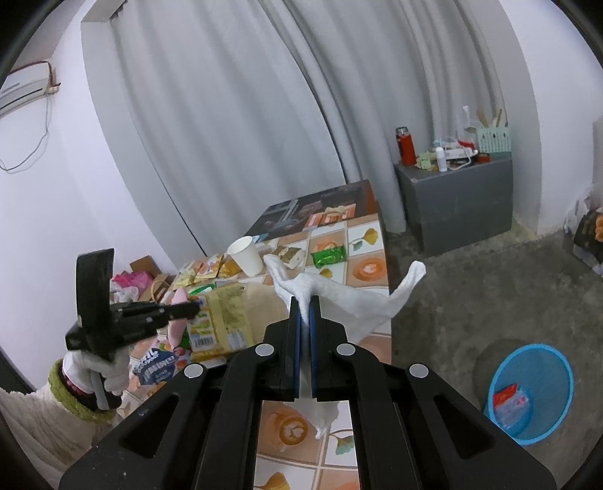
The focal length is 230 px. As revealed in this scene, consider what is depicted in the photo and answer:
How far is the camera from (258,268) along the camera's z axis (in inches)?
22.87

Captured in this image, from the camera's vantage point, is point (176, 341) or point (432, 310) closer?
point (176, 341)

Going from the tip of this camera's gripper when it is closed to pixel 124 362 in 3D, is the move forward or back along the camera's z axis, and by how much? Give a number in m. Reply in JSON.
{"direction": "forward", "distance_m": 0.055}

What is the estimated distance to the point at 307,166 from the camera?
1194 millimetres

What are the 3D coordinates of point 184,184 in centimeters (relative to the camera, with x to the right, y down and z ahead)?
(-78.2, -40.6, 129.2)

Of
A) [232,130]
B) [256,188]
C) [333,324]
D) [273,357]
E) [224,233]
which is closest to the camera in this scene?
[273,357]

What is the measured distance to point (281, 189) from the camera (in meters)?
1.28

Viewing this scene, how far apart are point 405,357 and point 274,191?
3.479 feet

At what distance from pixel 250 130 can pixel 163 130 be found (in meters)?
0.58

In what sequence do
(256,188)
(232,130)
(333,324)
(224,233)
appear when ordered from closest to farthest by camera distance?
(333,324) → (232,130) → (256,188) → (224,233)

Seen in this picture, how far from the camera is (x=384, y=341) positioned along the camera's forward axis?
0.31m

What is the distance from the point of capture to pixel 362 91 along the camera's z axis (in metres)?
0.85

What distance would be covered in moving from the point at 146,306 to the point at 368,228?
47.5cm

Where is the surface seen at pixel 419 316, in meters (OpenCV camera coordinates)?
(0.431, 0.265, 0.801)

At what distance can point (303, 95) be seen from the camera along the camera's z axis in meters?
0.90

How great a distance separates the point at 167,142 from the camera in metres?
1.13

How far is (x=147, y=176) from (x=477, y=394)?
1.89 meters

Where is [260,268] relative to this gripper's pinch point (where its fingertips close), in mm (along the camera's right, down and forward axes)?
(-122, 14, 456)

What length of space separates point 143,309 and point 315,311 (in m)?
0.26

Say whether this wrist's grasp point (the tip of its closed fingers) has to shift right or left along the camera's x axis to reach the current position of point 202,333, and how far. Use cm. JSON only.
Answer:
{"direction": "left", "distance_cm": 13.6}

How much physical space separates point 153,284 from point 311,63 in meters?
1.39

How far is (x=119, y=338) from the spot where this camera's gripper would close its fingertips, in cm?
20.1

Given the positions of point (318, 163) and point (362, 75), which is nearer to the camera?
point (362, 75)

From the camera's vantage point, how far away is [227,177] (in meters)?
1.26

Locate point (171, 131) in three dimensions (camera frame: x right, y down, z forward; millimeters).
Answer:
(-821, -702, 1095)

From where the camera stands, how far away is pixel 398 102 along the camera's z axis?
93.7 cm

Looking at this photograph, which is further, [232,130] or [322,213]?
[232,130]
